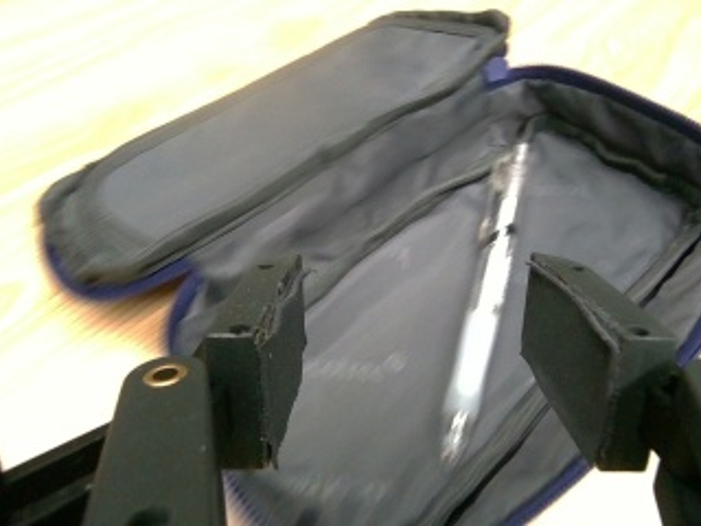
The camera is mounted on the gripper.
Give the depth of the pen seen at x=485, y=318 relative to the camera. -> 18.2 cm
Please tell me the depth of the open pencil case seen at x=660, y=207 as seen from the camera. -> 20.0 cm
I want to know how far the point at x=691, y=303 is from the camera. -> 15.6 cm
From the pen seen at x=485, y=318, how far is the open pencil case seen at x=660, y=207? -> 9.6 cm
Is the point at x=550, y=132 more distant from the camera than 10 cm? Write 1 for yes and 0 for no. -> 1
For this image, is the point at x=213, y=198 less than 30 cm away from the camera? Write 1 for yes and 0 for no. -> 1
